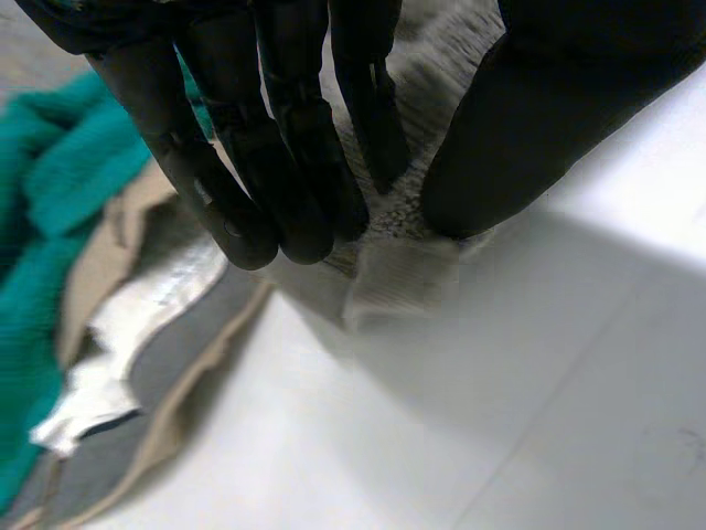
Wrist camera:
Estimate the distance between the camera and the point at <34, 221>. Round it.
26 centimeters
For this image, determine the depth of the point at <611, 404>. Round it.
10 centimeters
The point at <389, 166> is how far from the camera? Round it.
15 centimeters
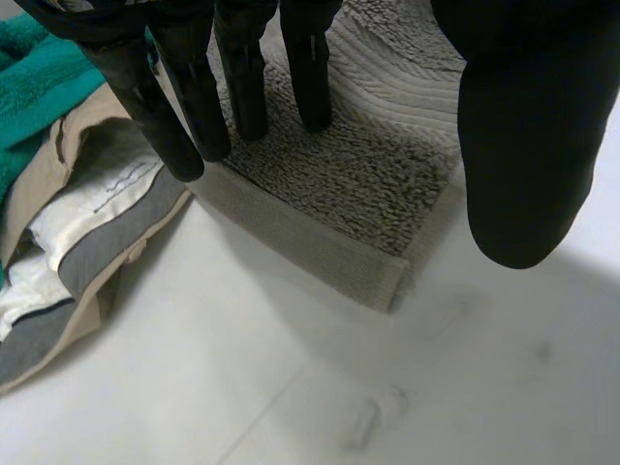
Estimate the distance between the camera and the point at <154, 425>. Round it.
16 centimeters
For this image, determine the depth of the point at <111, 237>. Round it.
21 centimeters
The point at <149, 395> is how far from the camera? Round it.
17 centimeters
